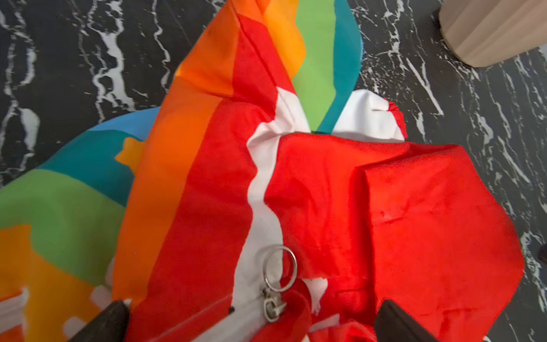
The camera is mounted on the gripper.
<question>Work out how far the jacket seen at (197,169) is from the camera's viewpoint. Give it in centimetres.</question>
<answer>12.6 cm</answer>
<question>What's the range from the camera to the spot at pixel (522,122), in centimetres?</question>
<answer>40.4 cm</answer>
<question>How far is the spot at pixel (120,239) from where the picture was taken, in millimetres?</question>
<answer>103 mm</answer>
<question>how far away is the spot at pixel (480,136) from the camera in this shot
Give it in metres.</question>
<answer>0.352 m</answer>
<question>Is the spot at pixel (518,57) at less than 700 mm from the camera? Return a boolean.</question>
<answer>true</answer>
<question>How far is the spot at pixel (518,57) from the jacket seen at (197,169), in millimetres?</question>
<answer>575 mm</answer>
